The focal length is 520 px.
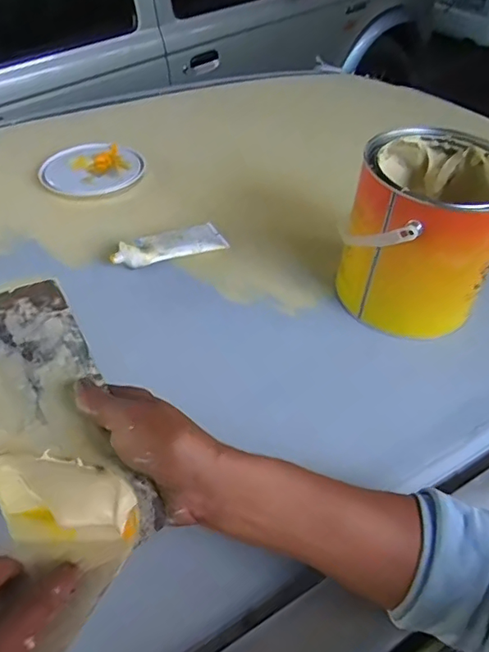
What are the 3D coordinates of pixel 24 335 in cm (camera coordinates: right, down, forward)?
(-16.6, 0.8, 39.9)

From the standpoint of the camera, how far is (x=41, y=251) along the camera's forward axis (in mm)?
651

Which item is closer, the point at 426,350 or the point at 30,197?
the point at 426,350

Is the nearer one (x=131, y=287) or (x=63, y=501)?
(x=63, y=501)

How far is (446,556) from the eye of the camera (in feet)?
1.076

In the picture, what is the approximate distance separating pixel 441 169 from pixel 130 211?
0.393m

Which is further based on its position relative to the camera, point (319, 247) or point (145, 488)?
point (319, 247)

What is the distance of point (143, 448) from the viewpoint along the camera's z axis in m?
0.320

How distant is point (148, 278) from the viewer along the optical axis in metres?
0.620

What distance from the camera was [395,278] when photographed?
1.778ft

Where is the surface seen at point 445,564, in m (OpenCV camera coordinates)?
(0.130, 0.155, 0.327)

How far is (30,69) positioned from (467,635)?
2061 mm

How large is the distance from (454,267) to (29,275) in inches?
18.53

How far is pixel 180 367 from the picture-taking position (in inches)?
23.87

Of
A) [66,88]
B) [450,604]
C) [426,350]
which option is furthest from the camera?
[66,88]

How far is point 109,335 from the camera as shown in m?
0.614

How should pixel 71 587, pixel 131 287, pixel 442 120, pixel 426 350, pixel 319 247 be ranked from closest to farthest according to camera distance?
pixel 71 587 → pixel 426 350 → pixel 131 287 → pixel 319 247 → pixel 442 120

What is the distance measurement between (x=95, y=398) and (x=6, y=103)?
72.83 inches

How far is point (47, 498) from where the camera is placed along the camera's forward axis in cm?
31.0

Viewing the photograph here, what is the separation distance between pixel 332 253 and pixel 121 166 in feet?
1.151

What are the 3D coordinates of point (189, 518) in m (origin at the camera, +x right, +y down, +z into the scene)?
(-0.035, 0.122, 0.326)

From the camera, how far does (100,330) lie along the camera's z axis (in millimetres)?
614

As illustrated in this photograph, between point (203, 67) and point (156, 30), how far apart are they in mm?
225
